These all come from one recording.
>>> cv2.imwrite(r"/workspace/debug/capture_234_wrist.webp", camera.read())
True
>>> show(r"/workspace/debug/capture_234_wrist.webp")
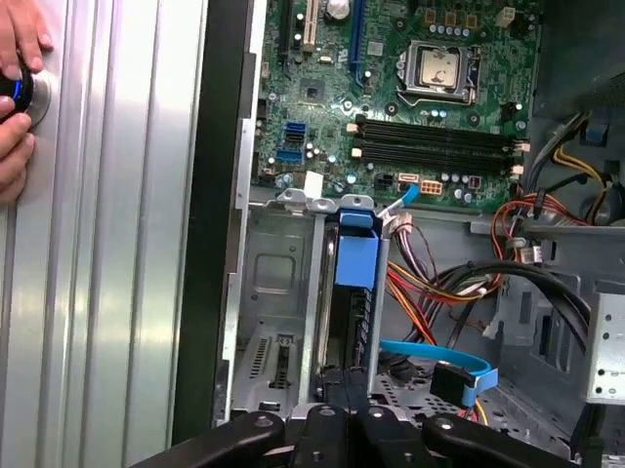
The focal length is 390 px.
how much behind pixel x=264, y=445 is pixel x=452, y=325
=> around 0.265 m
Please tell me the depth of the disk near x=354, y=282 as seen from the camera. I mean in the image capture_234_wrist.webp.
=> around 0.208 m
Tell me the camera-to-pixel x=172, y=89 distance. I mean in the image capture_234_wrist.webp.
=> around 0.358 m
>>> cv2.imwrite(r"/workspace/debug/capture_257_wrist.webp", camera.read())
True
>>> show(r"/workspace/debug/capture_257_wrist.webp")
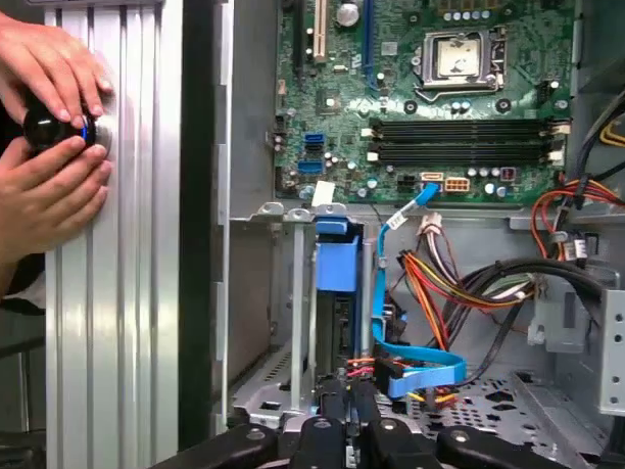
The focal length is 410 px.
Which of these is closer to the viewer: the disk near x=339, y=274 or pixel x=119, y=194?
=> the disk near x=339, y=274
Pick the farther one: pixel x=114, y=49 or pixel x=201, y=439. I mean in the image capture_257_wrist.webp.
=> pixel x=114, y=49
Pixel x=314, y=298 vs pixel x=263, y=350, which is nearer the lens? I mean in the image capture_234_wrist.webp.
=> pixel x=314, y=298
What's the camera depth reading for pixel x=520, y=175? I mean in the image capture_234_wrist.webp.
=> around 0.352 m
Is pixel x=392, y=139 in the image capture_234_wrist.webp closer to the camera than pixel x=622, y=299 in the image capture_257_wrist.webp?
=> no
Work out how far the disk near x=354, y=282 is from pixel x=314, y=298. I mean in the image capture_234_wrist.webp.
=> around 0.023 m
